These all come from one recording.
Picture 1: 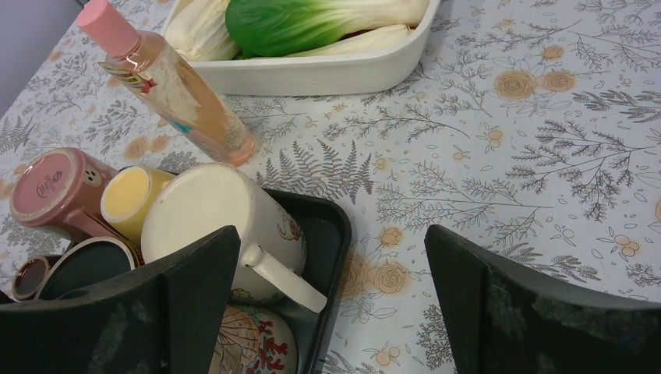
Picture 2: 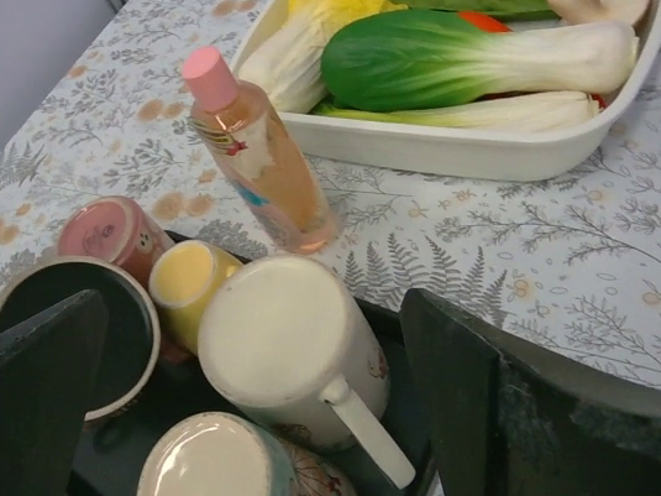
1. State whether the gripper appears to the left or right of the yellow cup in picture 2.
Right.
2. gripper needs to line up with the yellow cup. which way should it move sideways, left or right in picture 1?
Left.
